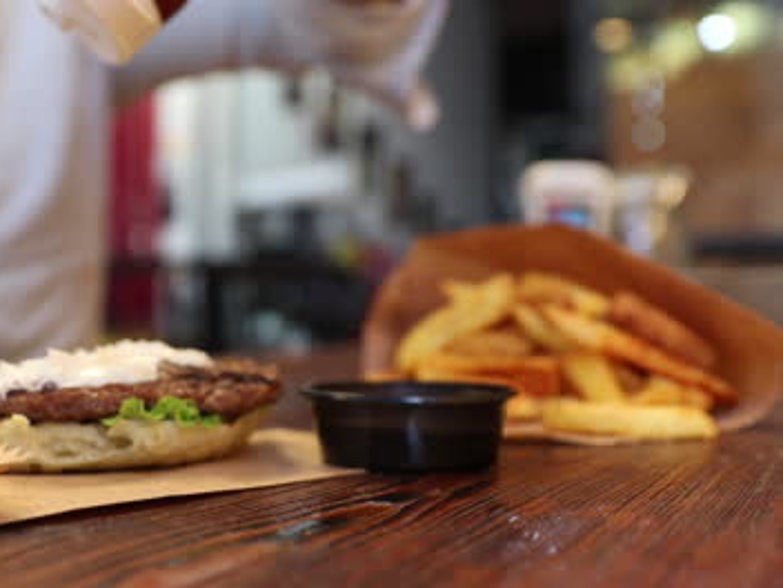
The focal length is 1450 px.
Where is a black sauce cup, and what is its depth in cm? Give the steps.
Position in the image: (410, 424)
Endpoints: (316, 422), (501, 426)
Size in pixels = sqrt((501 - 316)^2 + (426 - 422)^2) = 185 px
Real size ≈ 6.1 cm
Depth = focal length * real size / size in pixels = 1450 * 6.1 / 185 = 47.8 cm
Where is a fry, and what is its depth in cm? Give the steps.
Position in the image: (635, 353)
Endpoints: (546, 312), (735, 397)
Size in pixels = sqrt((735 - 546)^2 + (397 - 312)^2) = 207 px
Real size ≈ 8.1 cm
Depth = focal length * real size / size in pixels = 1450 * 8.1 / 207 = 56.7 cm
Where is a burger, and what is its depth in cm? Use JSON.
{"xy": [114, 406], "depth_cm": 46.2}
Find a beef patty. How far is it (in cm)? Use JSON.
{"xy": [170, 381], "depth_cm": 47.4}
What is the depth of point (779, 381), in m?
0.597
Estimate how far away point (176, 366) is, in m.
0.482
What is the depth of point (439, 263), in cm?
69.5
